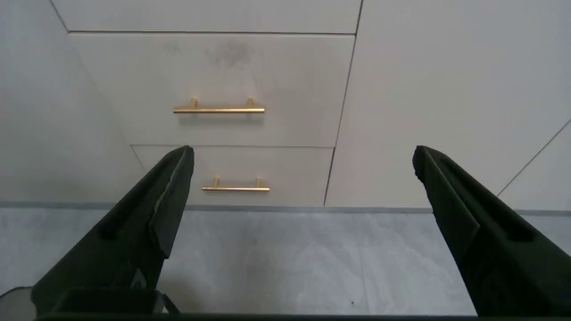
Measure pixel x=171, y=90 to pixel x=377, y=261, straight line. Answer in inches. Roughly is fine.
23 in
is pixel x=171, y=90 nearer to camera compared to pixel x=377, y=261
yes
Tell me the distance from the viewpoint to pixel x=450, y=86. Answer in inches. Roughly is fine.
19 in
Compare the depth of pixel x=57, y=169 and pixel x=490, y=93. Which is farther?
pixel x=57, y=169
